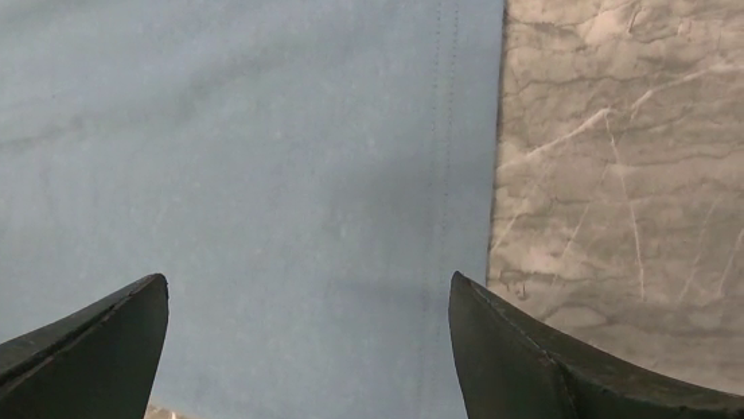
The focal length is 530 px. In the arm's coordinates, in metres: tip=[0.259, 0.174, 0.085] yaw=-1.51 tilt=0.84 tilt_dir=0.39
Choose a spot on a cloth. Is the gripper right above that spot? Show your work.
Cloth: at (234, 99)
Spot straight below the gripper: (374, 252)
Offset right in the picture ≈ -0.063 m
Offset up in the picture ≈ 0.065 m
Picture right, in the arm's axes = (cos(yaw), sin(yaw)) = (cos(-1.51), sin(-1.51)) = (0.061, -0.998)
Picture up, in the arm's axes = (-sin(yaw), cos(yaw)) = (0.998, 0.061)
Move = offset right * picture right + offset up * picture up = -0.063 * (0.061, -0.998) + 0.065 * (0.998, 0.061) = (0.061, 0.067) m
New position = tip + move = (0.259, 0.174) + (0.061, 0.067) = (0.320, 0.241) m
Distance to move = sqrt(0.061^2 + 0.067^2) = 0.091 m
Lined up (within 0.02 m)? 0.091 >= 0.02, so no
